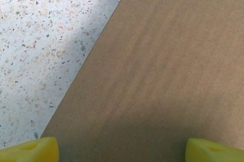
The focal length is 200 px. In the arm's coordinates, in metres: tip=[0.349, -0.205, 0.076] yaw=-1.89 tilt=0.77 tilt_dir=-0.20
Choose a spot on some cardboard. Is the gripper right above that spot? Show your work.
Cardboard: at (184, 56)
Where the gripper would land: (123, 146)
Offset right in the image ≈ 0.034 m
Offset up in the image ≈ 0.048 m
Image right, in the arm's axes = (cos(yaw), sin(yaw)) = (cos(-1.89), sin(-1.89)) = (-0.314, -0.949)
Image up, in the arm's axes = (-sin(yaw), cos(yaw)) = (0.949, -0.314)
Move = offset right · image right + offset up · image up = 0.034 · (-0.314, -0.949) + 0.048 · (0.949, -0.314) = (0.035, -0.047) m
New position = tip + move = (0.349, -0.205) + (0.035, -0.047) = (0.384, -0.252) m
Length of the move = √(0.035² + (-0.047)²) = 0.059 m
Lined up (within 0.02 m)? 0.059 ≥ 0.02, so no
